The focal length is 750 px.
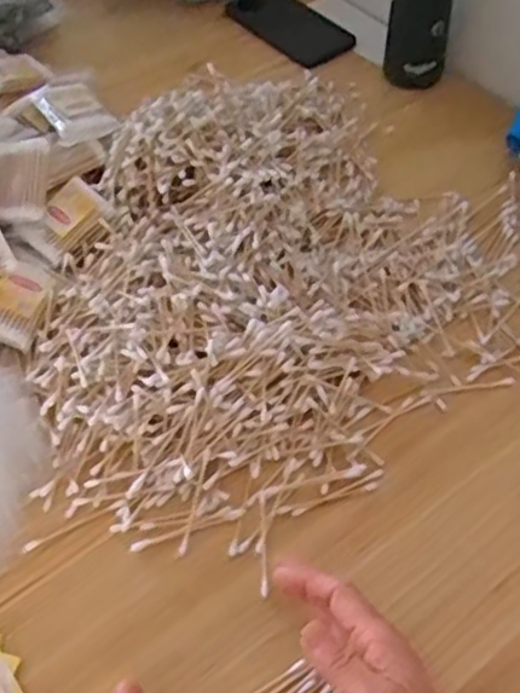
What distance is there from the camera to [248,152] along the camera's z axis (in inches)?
25.28

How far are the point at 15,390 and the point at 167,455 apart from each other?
0.125m

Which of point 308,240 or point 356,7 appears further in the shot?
point 356,7

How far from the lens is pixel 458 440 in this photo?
1.726 feet

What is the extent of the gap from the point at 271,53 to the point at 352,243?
0.303m

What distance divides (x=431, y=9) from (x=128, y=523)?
0.534 metres

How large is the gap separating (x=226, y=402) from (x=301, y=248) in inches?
6.90

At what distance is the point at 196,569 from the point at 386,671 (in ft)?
0.513

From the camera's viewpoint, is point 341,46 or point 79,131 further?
point 341,46

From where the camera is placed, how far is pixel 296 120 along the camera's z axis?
0.716m

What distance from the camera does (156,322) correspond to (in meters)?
0.554

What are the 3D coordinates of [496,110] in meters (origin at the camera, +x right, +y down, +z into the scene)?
(0.234, -0.234, 0.739)

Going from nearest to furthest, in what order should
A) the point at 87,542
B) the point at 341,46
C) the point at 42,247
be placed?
the point at 87,542, the point at 42,247, the point at 341,46

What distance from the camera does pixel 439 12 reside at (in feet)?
2.292

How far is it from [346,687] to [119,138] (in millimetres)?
485

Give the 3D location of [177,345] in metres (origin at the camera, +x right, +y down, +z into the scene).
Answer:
(-0.061, -0.001, 0.552)

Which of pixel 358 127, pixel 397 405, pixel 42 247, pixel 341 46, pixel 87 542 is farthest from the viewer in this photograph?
pixel 341 46

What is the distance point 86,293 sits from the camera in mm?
584

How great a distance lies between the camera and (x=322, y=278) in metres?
0.585

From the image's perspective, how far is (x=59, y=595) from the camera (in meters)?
0.473

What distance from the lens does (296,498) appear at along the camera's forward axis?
0.503 m

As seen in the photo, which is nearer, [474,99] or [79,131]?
[79,131]

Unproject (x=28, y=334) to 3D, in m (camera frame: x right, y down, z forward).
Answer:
(-0.180, -0.009, 0.584)
